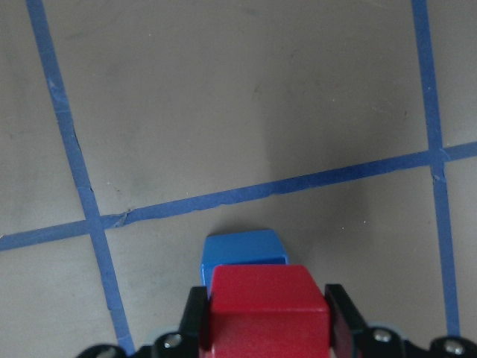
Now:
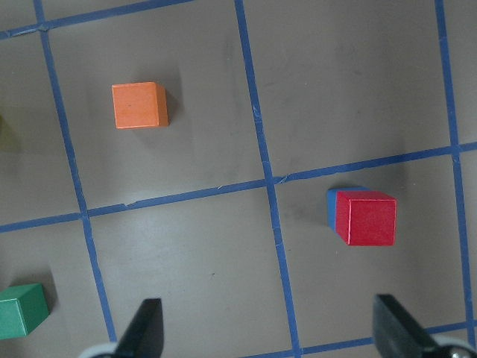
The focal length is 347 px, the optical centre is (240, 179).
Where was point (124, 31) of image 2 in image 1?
out of view
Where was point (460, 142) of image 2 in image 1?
[445, 144]
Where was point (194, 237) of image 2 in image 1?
out of view
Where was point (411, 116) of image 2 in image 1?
[355, 97]
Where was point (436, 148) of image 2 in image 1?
[403, 155]
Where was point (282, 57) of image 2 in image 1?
out of view
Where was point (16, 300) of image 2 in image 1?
out of view
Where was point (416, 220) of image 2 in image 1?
[369, 285]
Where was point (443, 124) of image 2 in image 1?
[416, 111]
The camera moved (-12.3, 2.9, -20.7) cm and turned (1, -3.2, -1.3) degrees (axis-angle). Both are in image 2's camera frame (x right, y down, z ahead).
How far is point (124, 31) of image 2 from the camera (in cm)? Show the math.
Same point in image 1: out of view, so can't triangulate
Depth ≈ 42.3 cm
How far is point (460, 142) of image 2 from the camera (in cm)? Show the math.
Same point in image 1: (445, 144)
Lens distortion: small
Corrected for the turn = (445, 144) rotated by (-1, 3.2, 1.3) degrees = (472, 154)
Parallax in x = 472 - 460 = 12 px
Pixels from centre = 472 - 240 = 232 px
Depth = (focal length × move right - pixels from centre × move ahead) / parallax = (347 × (-12.3) - 232 × (-20.7)) / 12 = (-4268.1 - (-4802.4)) / 12 = 534.3 / 12 = 44.5 cm
